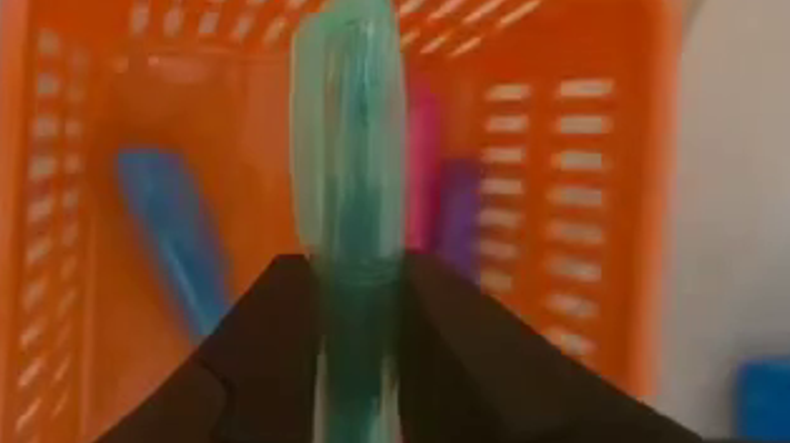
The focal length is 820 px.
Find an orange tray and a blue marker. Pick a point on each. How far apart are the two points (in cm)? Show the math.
Orange tray: at (71, 144), depth ≈ 15.8 cm
Blue marker: at (172, 255), depth ≈ 17.4 cm
Difference in the image plane ≈ 2.9 cm
Depth difference = 17.4 − 15.8 = 1.6 cm
Total distance = √(difference in the image plane² + depth difference²) = √(2.9² + 1.6²) = 3.3 cm
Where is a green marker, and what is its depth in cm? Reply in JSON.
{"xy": [350, 195], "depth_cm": 10.1}
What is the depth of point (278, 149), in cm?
18.4
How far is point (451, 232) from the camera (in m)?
0.19
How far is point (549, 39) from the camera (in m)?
0.16
